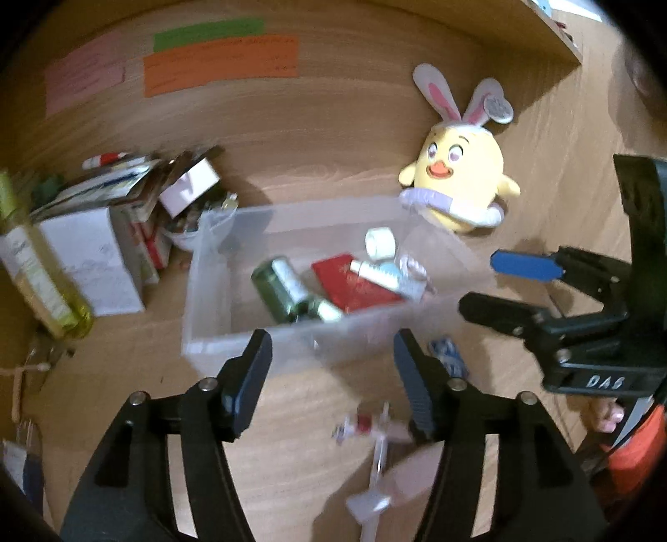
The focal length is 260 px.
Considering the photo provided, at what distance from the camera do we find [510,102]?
0.277 m

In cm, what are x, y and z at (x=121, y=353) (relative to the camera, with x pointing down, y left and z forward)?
(8.8, 22.4, 19.1)

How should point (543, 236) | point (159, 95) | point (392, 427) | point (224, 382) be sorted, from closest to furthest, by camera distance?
point (224, 382), point (392, 427), point (159, 95), point (543, 236)

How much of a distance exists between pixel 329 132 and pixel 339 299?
0.250m

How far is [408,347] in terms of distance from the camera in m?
0.098

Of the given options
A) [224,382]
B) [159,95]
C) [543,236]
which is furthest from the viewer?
[543,236]

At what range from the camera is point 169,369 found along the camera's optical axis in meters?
0.193

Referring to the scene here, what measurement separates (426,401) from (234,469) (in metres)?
0.167

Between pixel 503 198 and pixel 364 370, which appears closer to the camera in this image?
pixel 364 370

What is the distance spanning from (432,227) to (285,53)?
0.972 feet

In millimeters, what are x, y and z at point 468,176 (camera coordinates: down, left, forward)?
(-130, -189, 307)

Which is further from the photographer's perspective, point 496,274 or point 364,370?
point 496,274

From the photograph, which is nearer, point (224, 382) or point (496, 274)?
point (224, 382)

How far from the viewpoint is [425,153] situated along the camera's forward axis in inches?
14.16

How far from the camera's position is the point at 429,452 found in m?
0.138

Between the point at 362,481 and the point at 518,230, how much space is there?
1.374ft

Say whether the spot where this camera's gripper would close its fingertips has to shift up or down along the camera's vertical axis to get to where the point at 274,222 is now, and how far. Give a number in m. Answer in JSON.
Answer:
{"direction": "up", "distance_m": 0.088}

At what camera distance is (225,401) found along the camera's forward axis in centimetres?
6.8

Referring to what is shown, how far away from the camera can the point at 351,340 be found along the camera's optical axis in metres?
0.190

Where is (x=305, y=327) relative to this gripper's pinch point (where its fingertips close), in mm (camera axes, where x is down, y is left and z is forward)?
(1, 17, 29)

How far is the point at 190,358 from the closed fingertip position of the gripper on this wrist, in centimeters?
9.5

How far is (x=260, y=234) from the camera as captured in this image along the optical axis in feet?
0.917

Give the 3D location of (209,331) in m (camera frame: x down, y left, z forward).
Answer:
(0.048, 0.096, 0.178)

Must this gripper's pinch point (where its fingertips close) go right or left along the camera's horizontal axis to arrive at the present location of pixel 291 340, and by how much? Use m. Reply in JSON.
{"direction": "left", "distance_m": 0.027}

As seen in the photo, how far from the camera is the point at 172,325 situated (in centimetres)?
22.9

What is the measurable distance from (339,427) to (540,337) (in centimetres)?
15.8

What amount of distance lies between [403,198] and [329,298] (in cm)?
15.7
